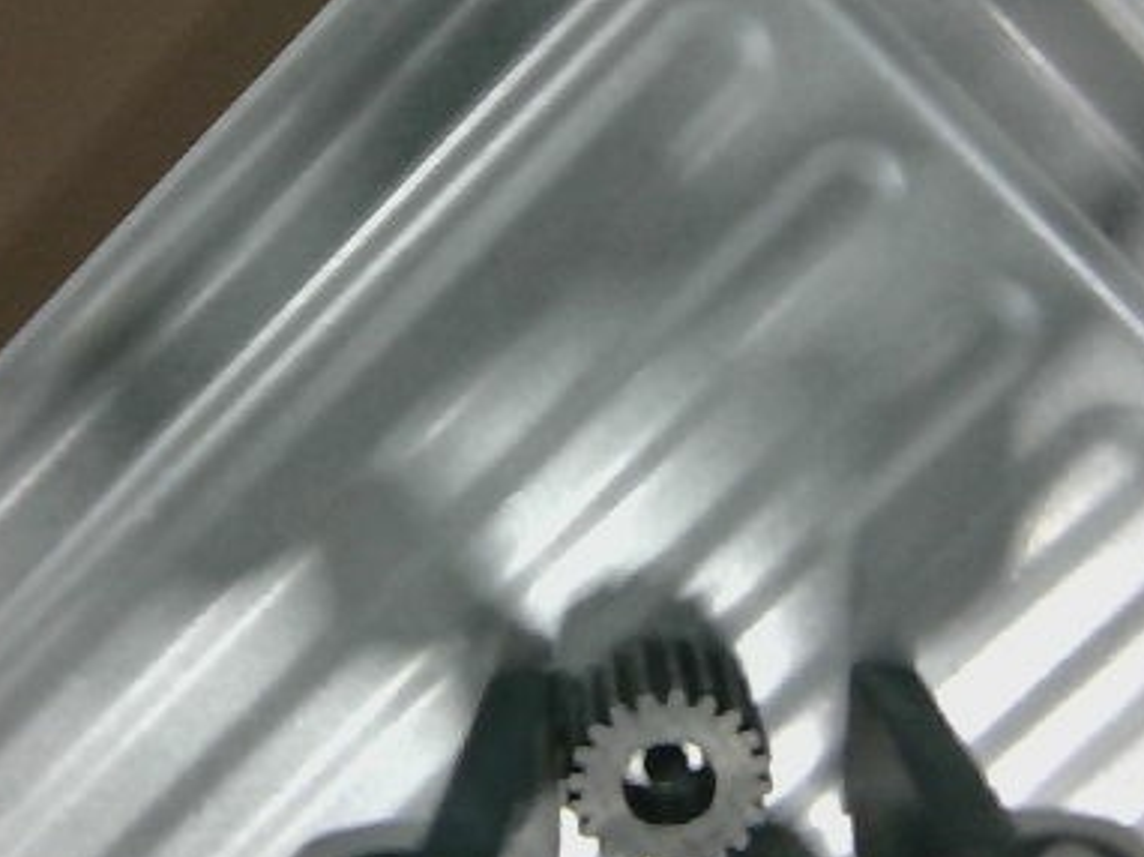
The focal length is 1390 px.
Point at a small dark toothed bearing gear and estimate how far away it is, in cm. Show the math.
Location: (666, 783)
Edge pixels: (573, 752), (765, 752)
Apparent size = 765 − 573 = 192 px
Actual size ≈ 2.0 cm
Distance = focal length × actual size ÷ apparent size = 1390 × 2.0 ÷ 192 = 14.5 cm
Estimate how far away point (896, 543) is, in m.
0.150
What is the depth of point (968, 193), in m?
0.144
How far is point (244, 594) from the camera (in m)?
0.148
